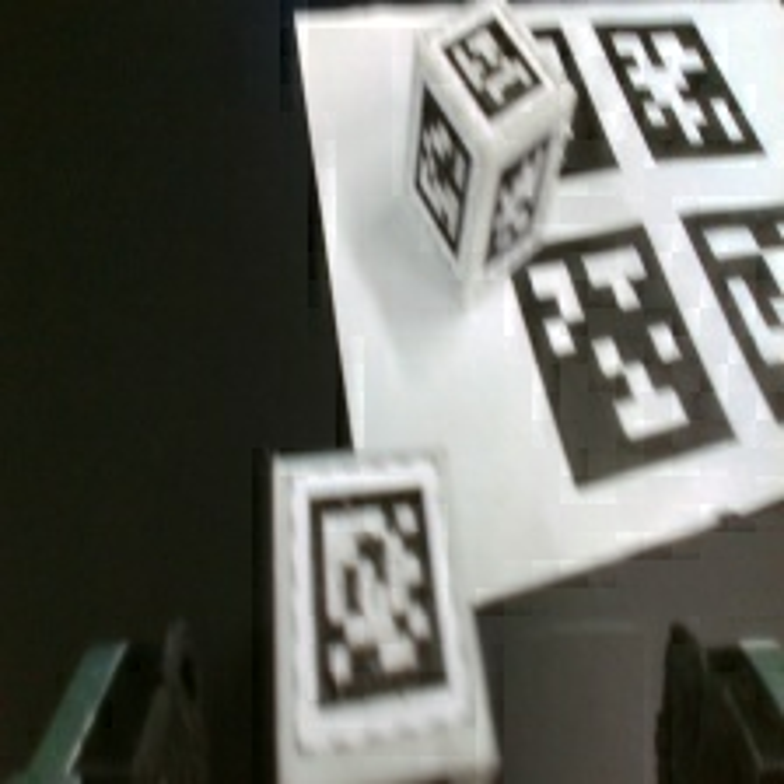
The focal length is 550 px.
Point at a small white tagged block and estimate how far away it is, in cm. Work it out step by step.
Location: (379, 677)
Endpoints: (279, 621), (471, 617)
Apparent size = √((471 - 279)² + (621 - 617)²) = 192 px
Physical size ≈ 2.9 cm
Depth = focal length · physical size / apparent size = 550 · 2.9 / 192 = 8.3 cm
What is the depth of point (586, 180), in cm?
17.9
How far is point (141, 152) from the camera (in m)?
0.160
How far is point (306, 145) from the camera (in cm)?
17.0
